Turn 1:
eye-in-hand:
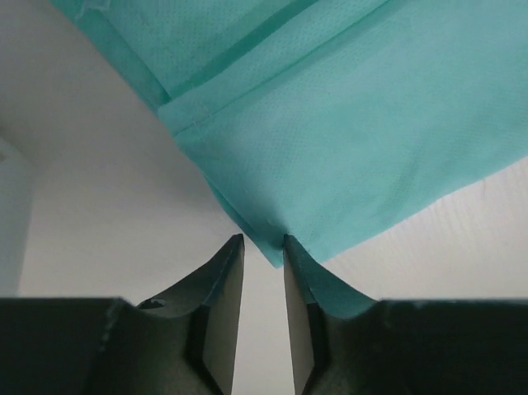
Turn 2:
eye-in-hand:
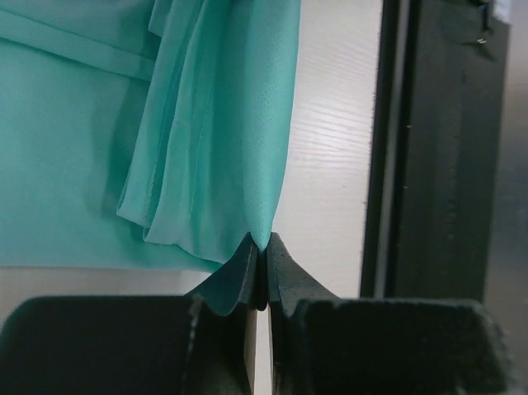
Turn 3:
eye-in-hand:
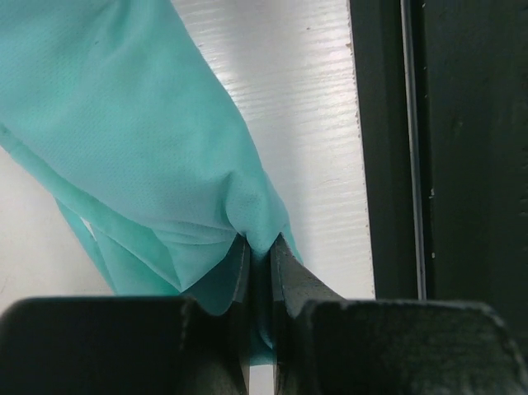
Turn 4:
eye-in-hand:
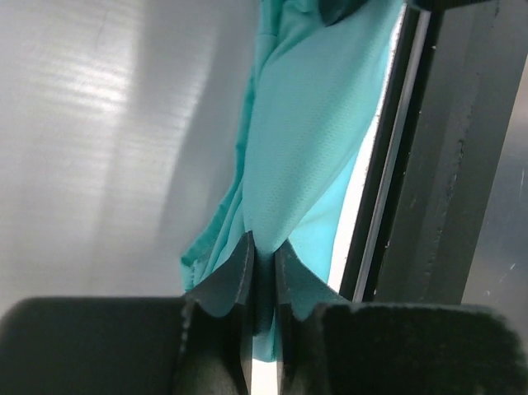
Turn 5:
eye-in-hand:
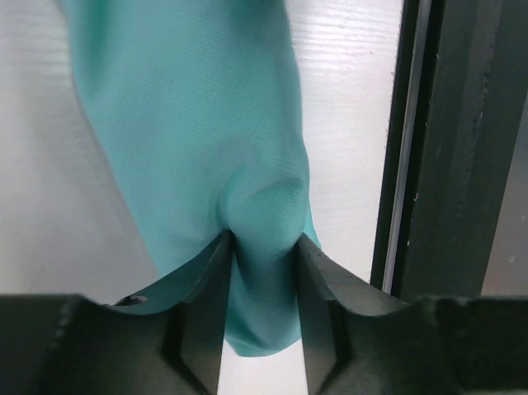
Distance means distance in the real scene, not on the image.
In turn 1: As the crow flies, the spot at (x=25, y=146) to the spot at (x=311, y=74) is 5 inches.
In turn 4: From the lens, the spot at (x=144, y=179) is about 6 inches away.
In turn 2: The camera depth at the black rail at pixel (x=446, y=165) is 11 inches.
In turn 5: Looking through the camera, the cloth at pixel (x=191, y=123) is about 5 inches away.
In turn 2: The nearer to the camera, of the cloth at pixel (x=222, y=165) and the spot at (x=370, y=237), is the cloth at pixel (x=222, y=165).
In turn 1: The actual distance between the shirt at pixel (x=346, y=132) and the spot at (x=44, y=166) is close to 5 inches.
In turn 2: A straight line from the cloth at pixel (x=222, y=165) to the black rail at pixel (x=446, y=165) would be 9 inches long.
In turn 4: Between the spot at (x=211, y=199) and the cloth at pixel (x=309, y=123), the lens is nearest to the cloth at pixel (x=309, y=123).
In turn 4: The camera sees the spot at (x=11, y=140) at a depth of 5 inches.
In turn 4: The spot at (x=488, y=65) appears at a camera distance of 10 inches.
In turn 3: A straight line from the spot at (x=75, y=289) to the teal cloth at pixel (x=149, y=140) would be 4 inches long.
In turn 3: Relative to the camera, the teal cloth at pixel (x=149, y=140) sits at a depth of 5 inches.
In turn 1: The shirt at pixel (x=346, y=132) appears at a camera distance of 6 inches.
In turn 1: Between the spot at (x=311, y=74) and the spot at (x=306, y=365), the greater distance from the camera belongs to the spot at (x=311, y=74).
